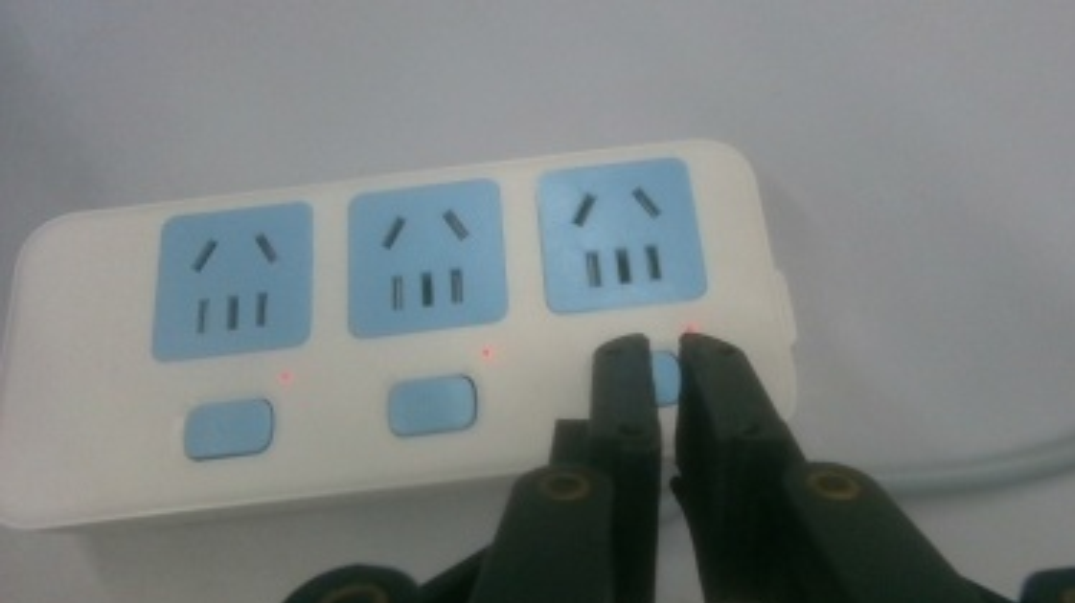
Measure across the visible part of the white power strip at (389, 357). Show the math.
Real span ≈ 6.9 cm
Endpoints: (367, 178), (405, 486)
Apparent span = √((405 − 367)² + (486 − 178)²) = 310 px
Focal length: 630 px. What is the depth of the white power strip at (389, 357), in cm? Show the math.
Depth = focal length × real span / apparent span = 630 × 6.9 / 310 = 14.0 cm
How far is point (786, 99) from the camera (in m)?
0.177
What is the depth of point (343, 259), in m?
0.135
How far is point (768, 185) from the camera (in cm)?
17.0
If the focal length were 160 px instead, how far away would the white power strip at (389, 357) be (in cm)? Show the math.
Depth = focal length × real span / apparent span = 160 × 6.9 / 310 = 3.6 cm
